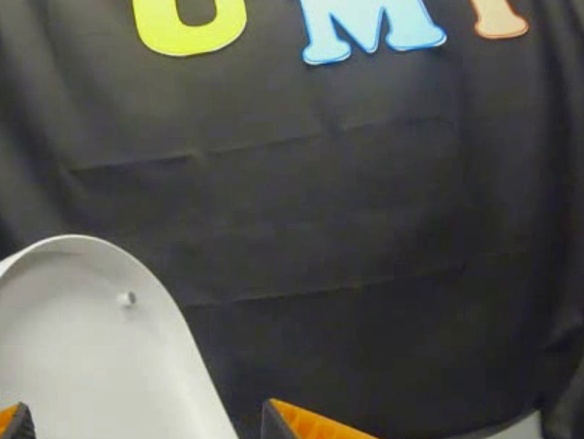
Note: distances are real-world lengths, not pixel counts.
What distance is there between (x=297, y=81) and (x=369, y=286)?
0.59m

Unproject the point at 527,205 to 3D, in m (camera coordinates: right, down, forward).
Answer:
(0.642, -0.038, 1.164)

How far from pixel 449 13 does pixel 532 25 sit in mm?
280

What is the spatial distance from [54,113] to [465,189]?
3.375 feet

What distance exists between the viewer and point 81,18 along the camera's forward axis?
1002 mm

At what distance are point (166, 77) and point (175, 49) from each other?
3.51 inches

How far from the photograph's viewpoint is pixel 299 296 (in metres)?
1.12

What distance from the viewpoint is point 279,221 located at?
43.74 inches

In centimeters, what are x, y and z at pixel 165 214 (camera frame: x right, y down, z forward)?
(-29.6, -1.3, 108.2)

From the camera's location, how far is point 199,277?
108.8 centimetres

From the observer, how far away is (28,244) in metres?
0.94

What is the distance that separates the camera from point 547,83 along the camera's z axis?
1.15 meters

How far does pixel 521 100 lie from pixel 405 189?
0.46 m

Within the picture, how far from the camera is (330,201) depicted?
1.12 meters

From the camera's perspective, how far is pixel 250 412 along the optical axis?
3.701ft

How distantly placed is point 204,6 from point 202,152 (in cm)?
45.7

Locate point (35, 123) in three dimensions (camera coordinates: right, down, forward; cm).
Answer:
(-58.7, -26.3, 96.4)

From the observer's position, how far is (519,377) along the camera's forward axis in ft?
3.90
